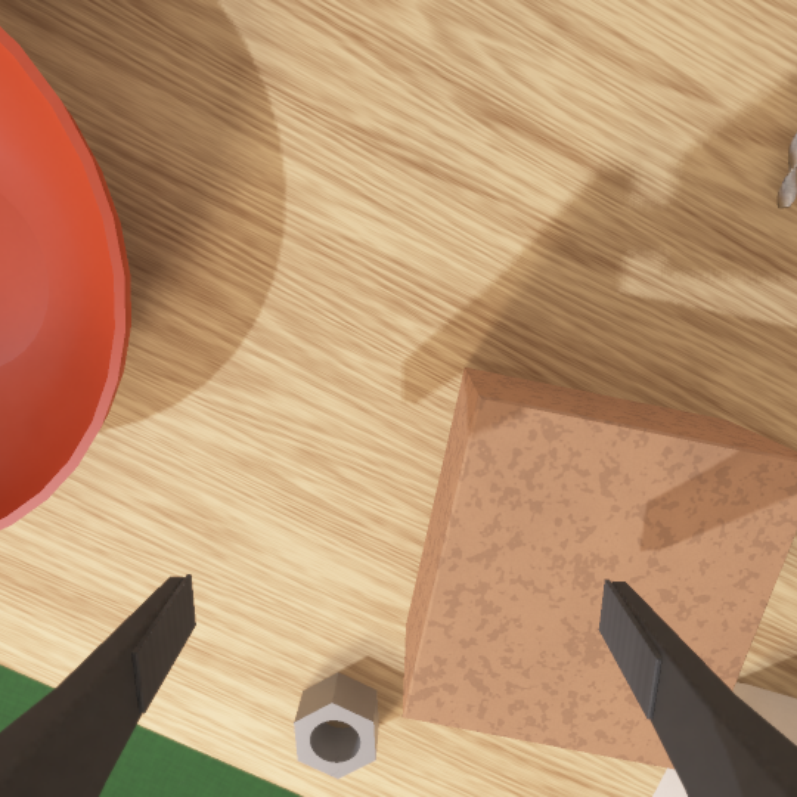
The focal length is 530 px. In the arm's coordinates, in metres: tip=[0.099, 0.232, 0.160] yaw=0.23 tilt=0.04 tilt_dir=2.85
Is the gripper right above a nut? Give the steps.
Nut: at (334, 741)
Where the gripper would land: (405, 493)
Error right in the image ≈ -0.028 m
Error up in the image ≈ -0.111 m
Image right, in the arm's axes = (cos(yaw), sin(yaw)) = (cos(0.23), sin(0.23)) = (0.974, 0.228)
Image up, in the arm's axes = (-sin(yaw), cos(yaw)) = (-0.228, 0.974)
Move = error right × image right + error up × image up = -0.028 × (0.974, 0.228) + (-0.111) × (-0.228, 0.974) = (-0.002, -0.114) m
Target = tip + move = (0.099, 0.232) + (-0.002, -0.114) = (0.097, 0.118) m
Distance to move = √((-0.002)² + (-0.114)²) = 0.114 m
Lined up (within 0.02 m)? 0.114 ≥ 0.02, so no
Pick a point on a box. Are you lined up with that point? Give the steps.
Box: at (577, 524)
Where the gripper would land: (405, 493)
Error right in the image ≈ 0.052 m
Error up in the image ≈ 0.012 m, ignoring height (the point only appears below the landing spot because of the viewpoint)
Image right, in the arm's axes = (cos(yaw), sin(yaw)) = (cos(0.23), sin(0.23)) = (0.974, 0.228)
Image up, in the arm's axes = (-sin(yaw), cos(yaw)) = (-0.228, 0.974)
Move = error right × image right + error up × image up = 0.052 × (0.974, 0.228) + 0.012 × (-0.228, 0.974) = (0.048, 0.024) m
Target = tip + move = (0.099, 0.232) + (0.048, 0.024) = (0.147, 0.256) m
Distance to move = √(0.048² + 0.024²) = 0.054 m
Lined up (within 0.02 m)? 0.054 ≥ 0.02, so no
